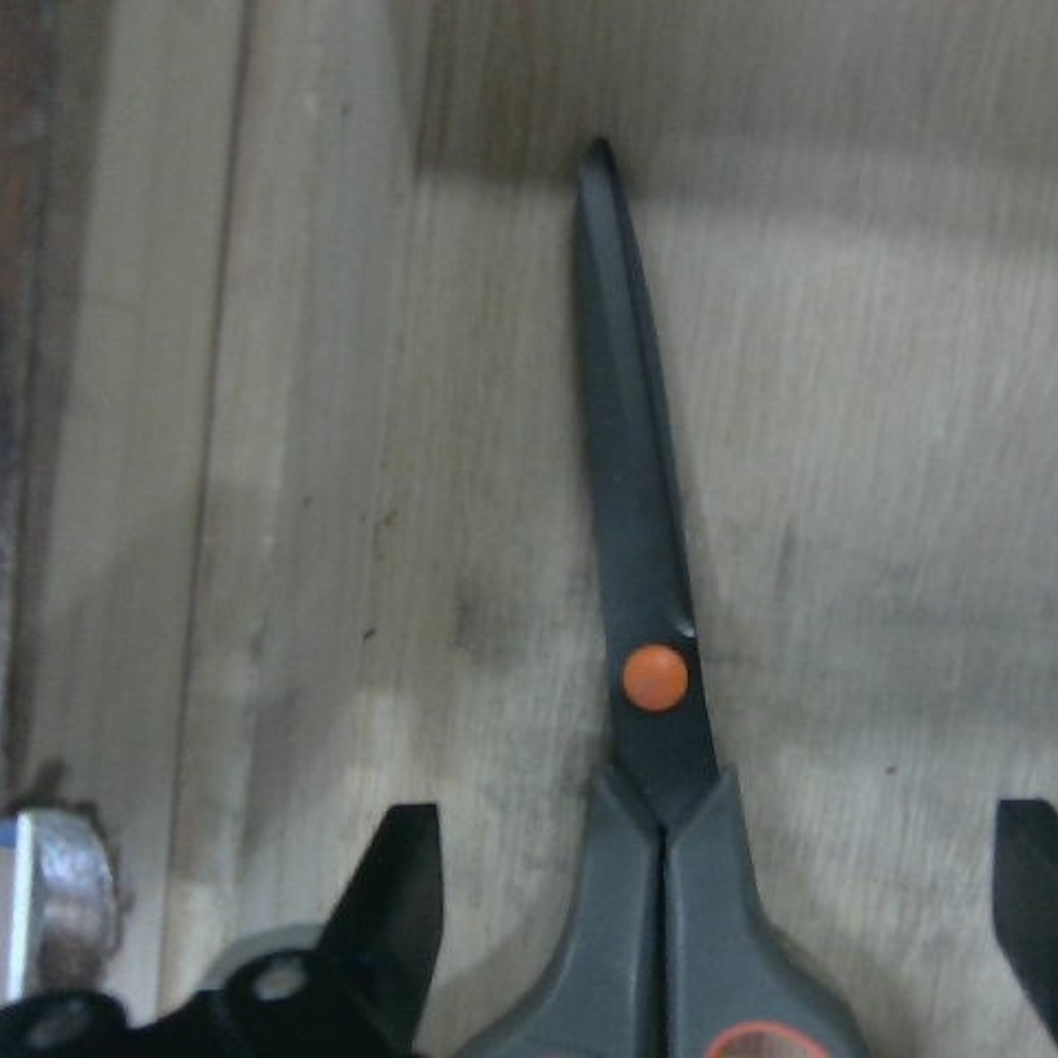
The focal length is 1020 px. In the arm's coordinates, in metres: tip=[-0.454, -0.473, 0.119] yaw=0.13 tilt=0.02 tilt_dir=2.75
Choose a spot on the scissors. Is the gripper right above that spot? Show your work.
Scissors: pixel (635, 554)
Going straight down, the gripper lands at: (715, 898)
Gap right in the image ≈ -0.011 m
Gap up in the image ≈ 0.056 m
Image right, in the arm's axes = (cos(yaw), sin(yaw)) = (cos(0.13), sin(0.13)) = (0.992, 0.130)
Image up, in the arm's axes = (-sin(yaw), cos(yaw)) = (-0.130, 0.992)
Move = gap right × image right + gap up × image up = -0.011 × (0.992, 0.130) + 0.056 × (-0.130, 0.992) = (-0.018, 0.054) m
Goal = tip + move = (-0.454, -0.473) + (-0.018, 0.054) = (-0.472, -0.419) m
Length of the move = √((-0.018)² + 0.054²) = 0.057 m
Lined up (within 0.02 m)? 0.057 ≥ 0.02, so no
